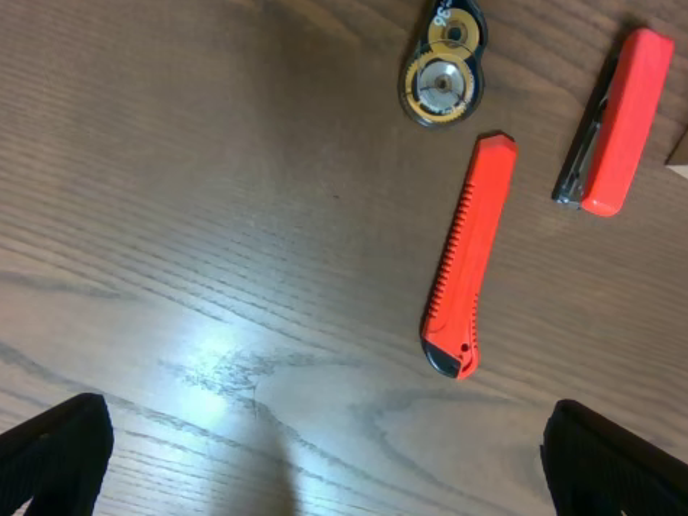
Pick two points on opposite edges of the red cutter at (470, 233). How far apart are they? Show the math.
Actual span ≈ 14.4 cm
Opposite edges: (445, 374), (488, 138)
Apparent span = √((488 - 445)² + (374 - 138)²) = 240 px
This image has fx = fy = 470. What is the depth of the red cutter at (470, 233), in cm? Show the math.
Distance from the camera = focal length × actual span / apparent span = 470 × 14.4 / 240 = 28.2 cm
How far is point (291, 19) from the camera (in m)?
0.265
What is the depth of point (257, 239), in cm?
28.3
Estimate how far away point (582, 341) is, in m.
0.305
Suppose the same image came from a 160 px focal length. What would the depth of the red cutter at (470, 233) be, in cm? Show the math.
Distance from the camera = focal length × actual span / apparent span = 160 × 14.4 / 240 = 9.6 cm
